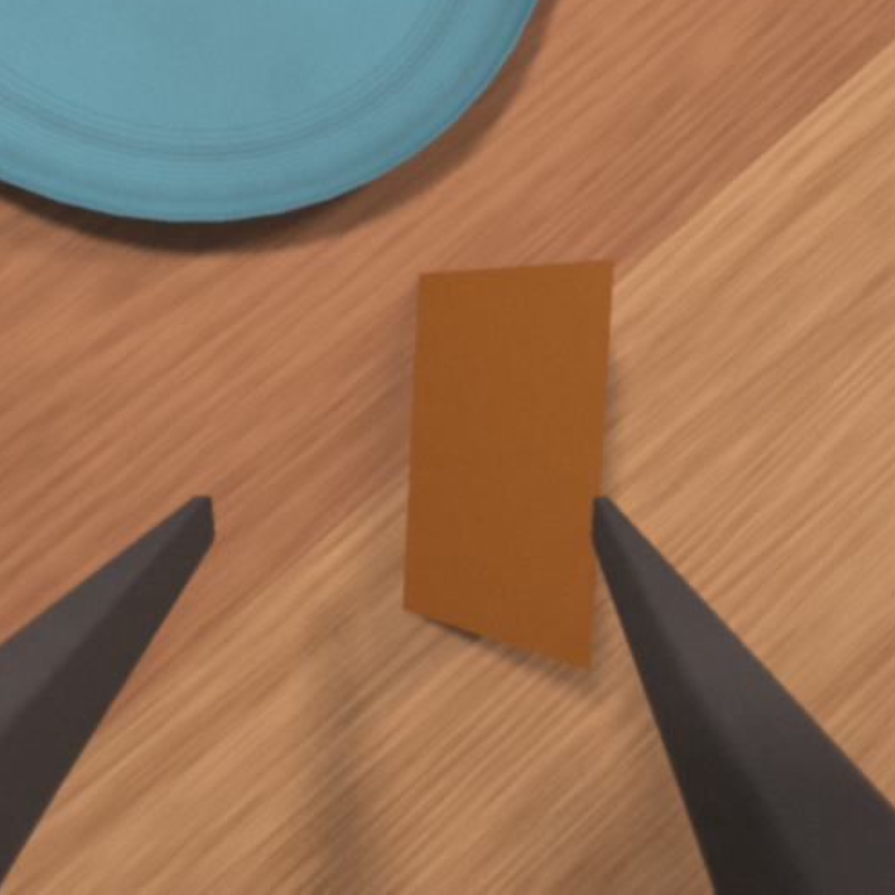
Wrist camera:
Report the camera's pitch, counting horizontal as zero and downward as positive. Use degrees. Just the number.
77
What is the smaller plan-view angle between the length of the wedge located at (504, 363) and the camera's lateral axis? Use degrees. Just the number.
87
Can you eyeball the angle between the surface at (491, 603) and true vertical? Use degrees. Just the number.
38
